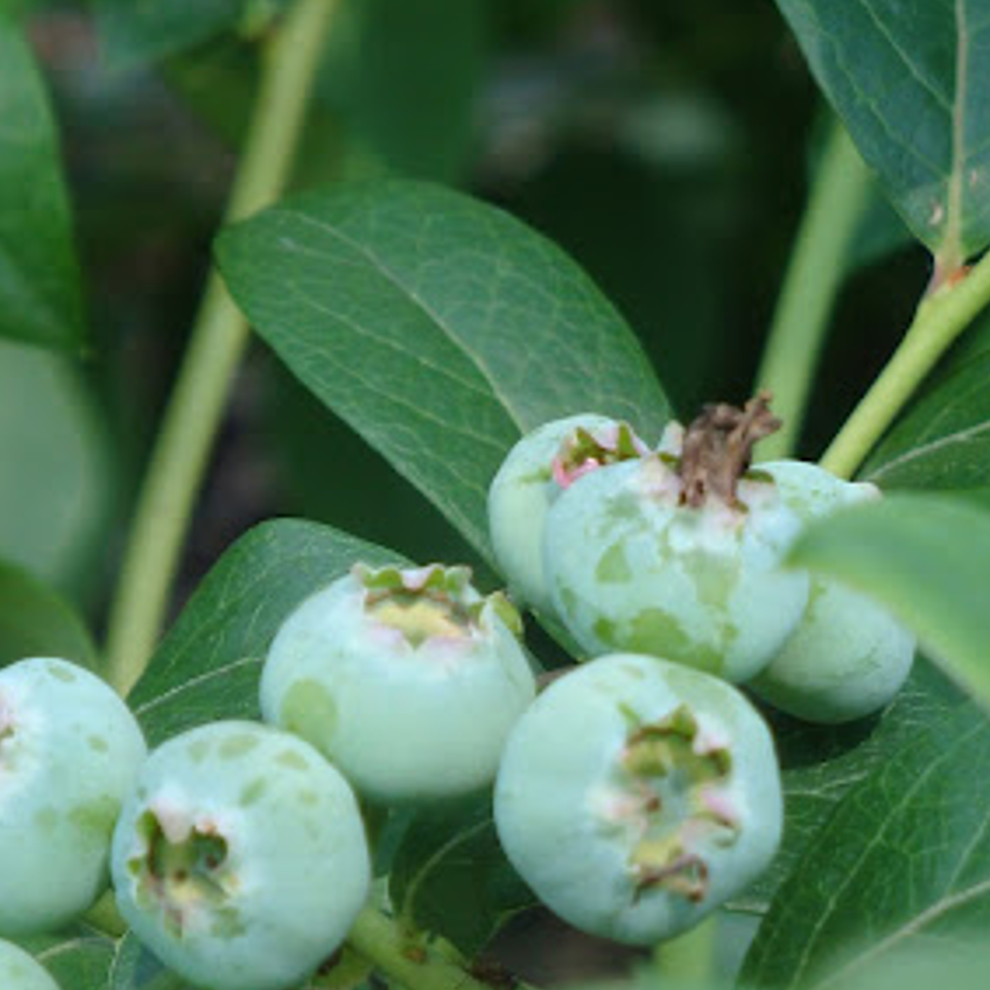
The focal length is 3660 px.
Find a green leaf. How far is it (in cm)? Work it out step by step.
Pixel: (435, 330)
Endpoints: (225, 232), (655, 432)
Apparent size = √((655 - 225)² + (432 - 232)²) = 474 px
True size ≈ 2.6 cm
Depth = focal length × true size / apparent size = 3660 × 2.6 / 474 = 20.1 cm
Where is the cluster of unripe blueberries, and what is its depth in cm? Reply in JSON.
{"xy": [295, 830], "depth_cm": 14.9}
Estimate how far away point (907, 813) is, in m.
0.166
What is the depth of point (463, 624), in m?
0.156
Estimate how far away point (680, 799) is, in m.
0.149
